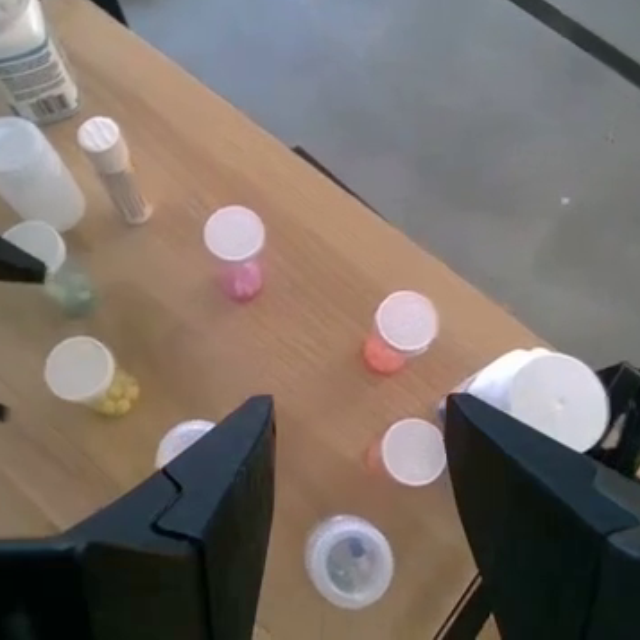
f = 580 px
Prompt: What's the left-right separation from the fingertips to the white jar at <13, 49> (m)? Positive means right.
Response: -0.158

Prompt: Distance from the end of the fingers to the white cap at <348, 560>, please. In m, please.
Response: 0.132

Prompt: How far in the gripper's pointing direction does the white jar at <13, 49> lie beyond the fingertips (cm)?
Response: 21.2

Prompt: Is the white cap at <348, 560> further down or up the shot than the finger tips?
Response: down

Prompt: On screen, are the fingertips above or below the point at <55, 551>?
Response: above

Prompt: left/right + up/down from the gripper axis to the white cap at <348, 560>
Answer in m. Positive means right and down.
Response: (0.002, 0.107)

